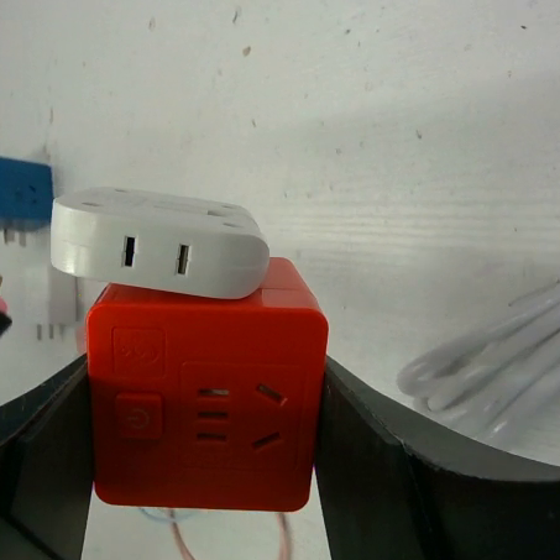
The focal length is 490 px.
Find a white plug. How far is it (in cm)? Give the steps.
Pixel: (190, 246)
Edges: (51, 226), (268, 257)
Apparent size = sqrt((268 - 51)**2 + (257 - 226)**2) = 219 px
Actual size ~ 5.1 cm
Depth = focal length * actual size / apparent size = 490 * 5.1 / 219 = 11.4 cm
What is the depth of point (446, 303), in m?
0.228
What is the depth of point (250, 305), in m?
0.115
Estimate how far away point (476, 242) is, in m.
0.218
